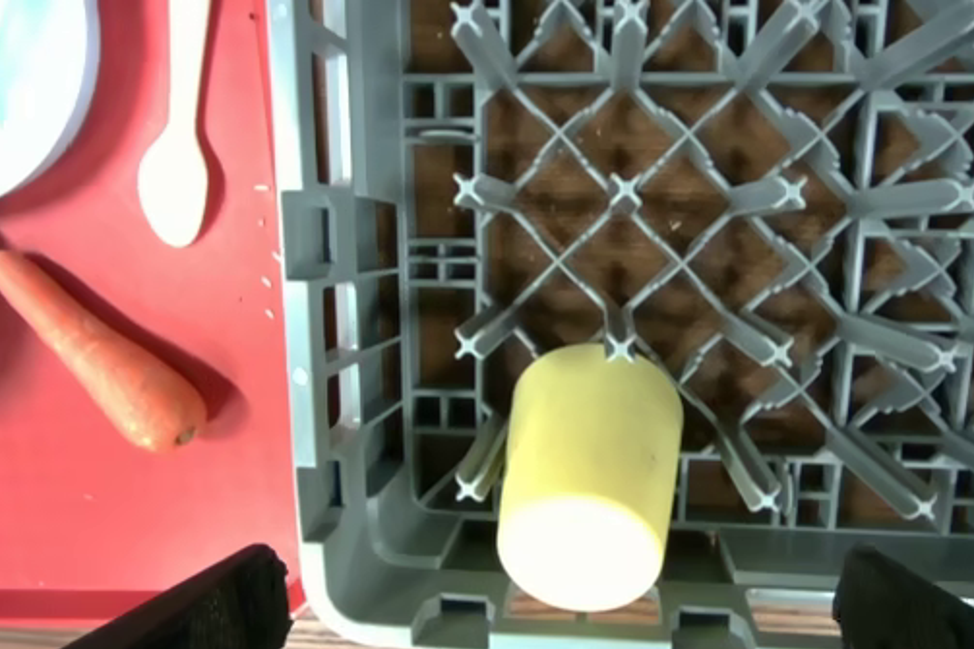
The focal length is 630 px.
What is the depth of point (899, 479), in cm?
22.4
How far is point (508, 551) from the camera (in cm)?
21.3
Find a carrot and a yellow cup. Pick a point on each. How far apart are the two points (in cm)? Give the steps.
Carrot: pixel (146, 396), depth ≈ 29.7 cm
Yellow cup: pixel (593, 446), depth ≈ 21.4 cm
Offset across the image ≈ 20.9 cm
Depth offset = 29.7 - 21.4 = 8.3 cm
Total distance = sqrt(offset across the image^2 + depth offset^2) = sqrt(20.9^2 + 8.3^2) = 22.5 cm
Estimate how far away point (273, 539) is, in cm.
33.4
